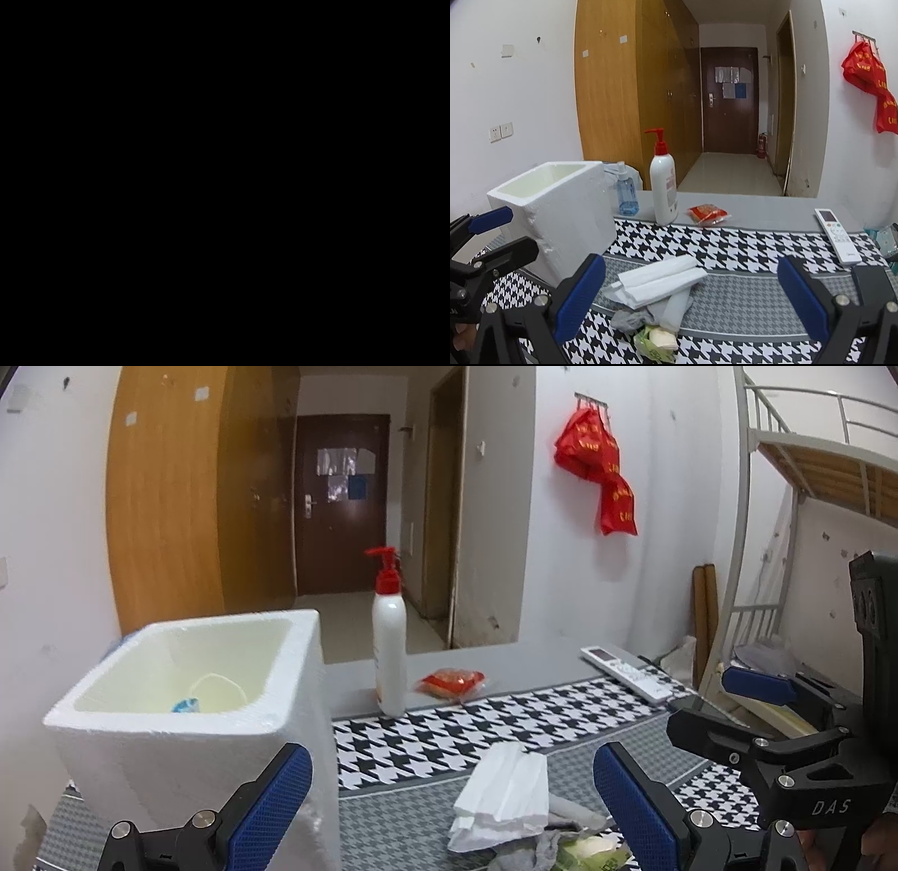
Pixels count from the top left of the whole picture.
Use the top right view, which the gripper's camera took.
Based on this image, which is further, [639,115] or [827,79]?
[639,115]

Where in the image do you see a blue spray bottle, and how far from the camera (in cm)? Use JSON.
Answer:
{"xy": [627, 190], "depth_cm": 47.7}

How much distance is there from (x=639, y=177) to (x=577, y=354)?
1416 millimetres

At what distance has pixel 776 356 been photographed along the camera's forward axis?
0.153 metres

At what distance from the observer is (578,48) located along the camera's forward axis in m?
1.343

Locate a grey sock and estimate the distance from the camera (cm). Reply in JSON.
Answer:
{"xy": [631, 320], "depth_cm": 18.8}

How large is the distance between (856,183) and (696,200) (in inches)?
49.82

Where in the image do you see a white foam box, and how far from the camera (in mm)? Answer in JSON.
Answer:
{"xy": [561, 209], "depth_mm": 267}

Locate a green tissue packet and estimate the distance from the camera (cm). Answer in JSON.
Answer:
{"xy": [657, 340], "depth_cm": 16.3}

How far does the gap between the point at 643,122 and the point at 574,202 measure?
1326 millimetres

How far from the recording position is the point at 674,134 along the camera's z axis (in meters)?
2.285

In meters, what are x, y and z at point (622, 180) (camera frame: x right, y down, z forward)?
(-0.119, -0.004, 0.470)

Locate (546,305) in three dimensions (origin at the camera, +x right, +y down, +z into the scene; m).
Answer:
(-0.051, 0.047, 0.060)

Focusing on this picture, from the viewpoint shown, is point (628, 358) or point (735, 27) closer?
point (628, 358)

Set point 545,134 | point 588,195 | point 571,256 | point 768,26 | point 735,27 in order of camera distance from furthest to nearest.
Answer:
point 735,27 → point 768,26 → point 545,134 → point 588,195 → point 571,256

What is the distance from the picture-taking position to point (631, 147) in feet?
5.105

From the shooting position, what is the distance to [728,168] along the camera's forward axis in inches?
120.17

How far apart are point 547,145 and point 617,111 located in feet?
1.889

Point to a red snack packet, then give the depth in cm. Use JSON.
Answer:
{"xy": [708, 214], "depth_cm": 42.1}

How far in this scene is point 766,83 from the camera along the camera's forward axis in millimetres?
3152

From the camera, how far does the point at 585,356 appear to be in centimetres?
17.0

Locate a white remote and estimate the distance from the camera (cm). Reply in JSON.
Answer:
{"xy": [839, 236], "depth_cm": 30.0}

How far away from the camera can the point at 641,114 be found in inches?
58.34
